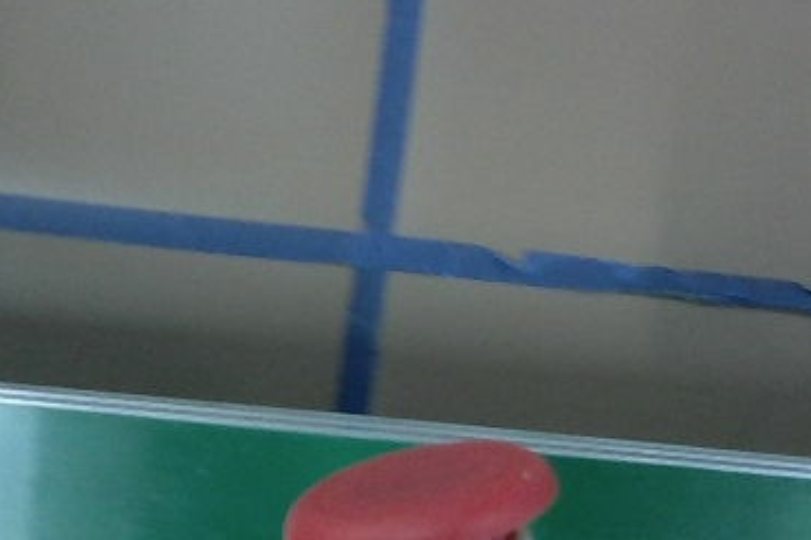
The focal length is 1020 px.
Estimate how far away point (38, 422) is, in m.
0.219
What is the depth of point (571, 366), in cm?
29.1
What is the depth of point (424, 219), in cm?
28.6
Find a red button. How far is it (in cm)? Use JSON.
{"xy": [424, 523], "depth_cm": 13.8}
